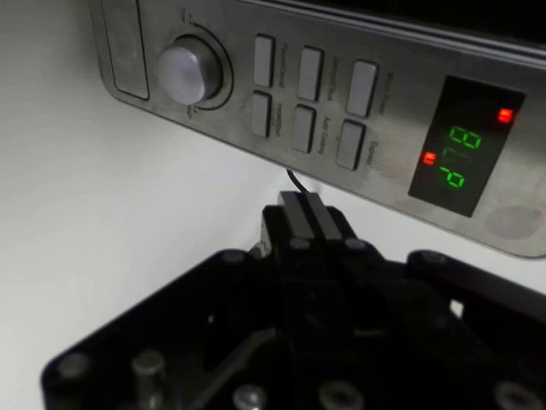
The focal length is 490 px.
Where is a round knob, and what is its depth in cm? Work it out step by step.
Location: (188, 63)
Opposite edges: (169, 46), (210, 96)
Apparent span = √((210 - 169)² + (96 - 46)²) = 65 px
Physical span ≈ 2.9 cm
Distance from the camera = focal length · physical span / apparent span = 490 · 2.9 / 65 = 21.9 cm
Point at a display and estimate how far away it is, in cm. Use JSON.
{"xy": [479, 107], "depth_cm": 16.6}
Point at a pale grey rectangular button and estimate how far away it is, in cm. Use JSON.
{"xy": [119, 5], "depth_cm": 24.5}
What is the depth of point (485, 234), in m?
0.188
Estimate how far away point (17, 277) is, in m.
0.312
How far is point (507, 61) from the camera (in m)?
0.154
